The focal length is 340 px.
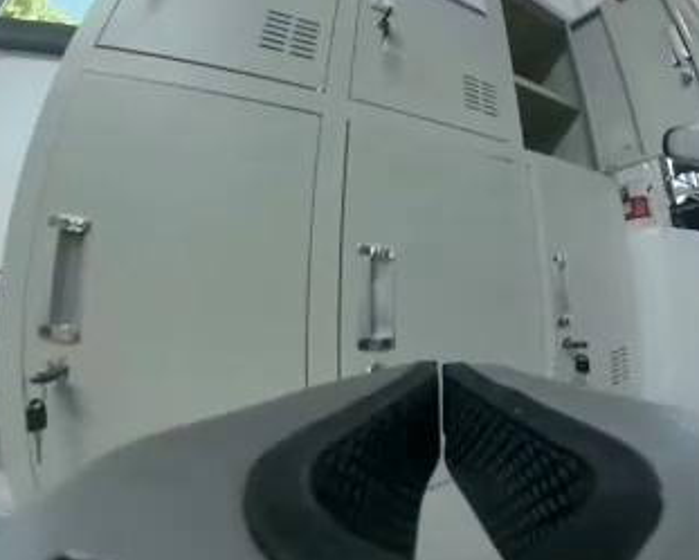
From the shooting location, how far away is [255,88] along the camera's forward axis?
335mm

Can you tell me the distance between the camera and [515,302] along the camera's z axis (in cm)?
42.5

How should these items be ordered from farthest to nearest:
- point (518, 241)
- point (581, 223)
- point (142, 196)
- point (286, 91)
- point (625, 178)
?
point (625, 178), point (581, 223), point (518, 241), point (286, 91), point (142, 196)

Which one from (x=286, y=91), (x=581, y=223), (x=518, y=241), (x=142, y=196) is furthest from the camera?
(x=581, y=223)

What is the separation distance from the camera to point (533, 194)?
1.481 ft

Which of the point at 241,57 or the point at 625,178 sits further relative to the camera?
the point at 625,178

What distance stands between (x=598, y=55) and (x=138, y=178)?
86.8 centimetres

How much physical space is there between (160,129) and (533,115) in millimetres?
754

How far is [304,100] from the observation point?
1.154 feet

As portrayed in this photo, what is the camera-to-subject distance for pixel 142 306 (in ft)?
0.991

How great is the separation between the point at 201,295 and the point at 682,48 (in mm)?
854

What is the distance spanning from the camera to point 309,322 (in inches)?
13.65

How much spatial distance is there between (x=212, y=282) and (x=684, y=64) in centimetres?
81.9

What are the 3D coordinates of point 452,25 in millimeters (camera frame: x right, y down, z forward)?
(150, -405, 426)

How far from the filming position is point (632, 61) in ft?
1.422

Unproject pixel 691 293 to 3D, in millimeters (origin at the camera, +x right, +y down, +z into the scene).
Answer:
(739, 77, 527)

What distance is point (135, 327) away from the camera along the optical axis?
30.0 centimetres

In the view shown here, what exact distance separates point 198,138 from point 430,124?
0.278 meters

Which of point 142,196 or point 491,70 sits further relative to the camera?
point 491,70

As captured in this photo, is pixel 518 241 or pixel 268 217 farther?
pixel 518 241

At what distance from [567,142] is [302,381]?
2.477 feet

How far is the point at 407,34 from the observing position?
15.70 inches

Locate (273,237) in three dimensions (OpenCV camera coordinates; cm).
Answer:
(-7.5, -4.0, 33.9)
